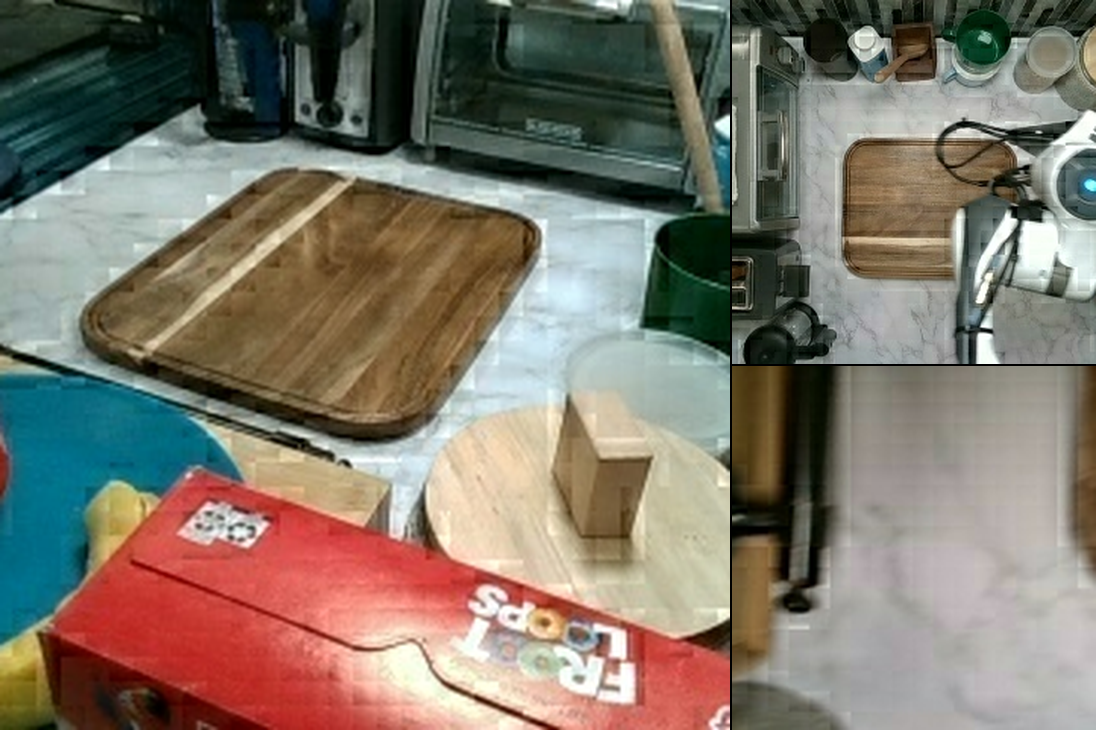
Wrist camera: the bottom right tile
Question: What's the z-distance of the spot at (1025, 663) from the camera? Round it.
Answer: 42 cm

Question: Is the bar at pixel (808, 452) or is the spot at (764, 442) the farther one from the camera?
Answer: the spot at (764, 442)

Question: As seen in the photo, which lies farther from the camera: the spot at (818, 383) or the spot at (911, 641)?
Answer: the spot at (911, 641)

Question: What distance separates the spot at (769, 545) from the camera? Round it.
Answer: 42 cm

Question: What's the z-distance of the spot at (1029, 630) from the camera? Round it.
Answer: 41 cm

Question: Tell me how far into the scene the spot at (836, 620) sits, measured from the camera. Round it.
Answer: 44 cm

